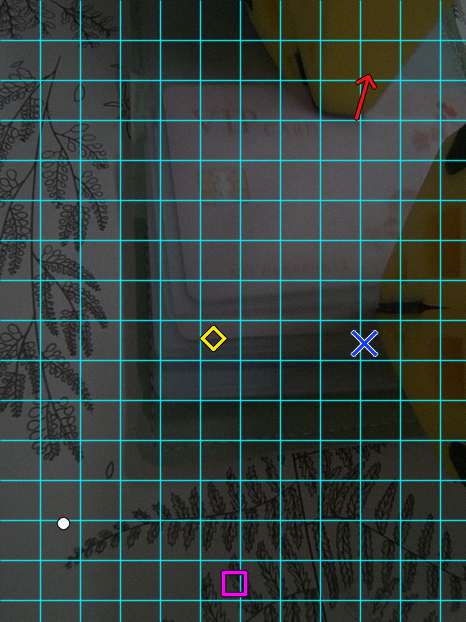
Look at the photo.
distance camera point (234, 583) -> 83 mm
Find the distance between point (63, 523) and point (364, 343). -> 72 mm
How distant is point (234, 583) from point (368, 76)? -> 115 mm
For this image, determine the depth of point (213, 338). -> 85 mm
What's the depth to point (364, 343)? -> 92 mm
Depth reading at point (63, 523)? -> 85 mm
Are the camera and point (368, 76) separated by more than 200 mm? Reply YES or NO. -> NO
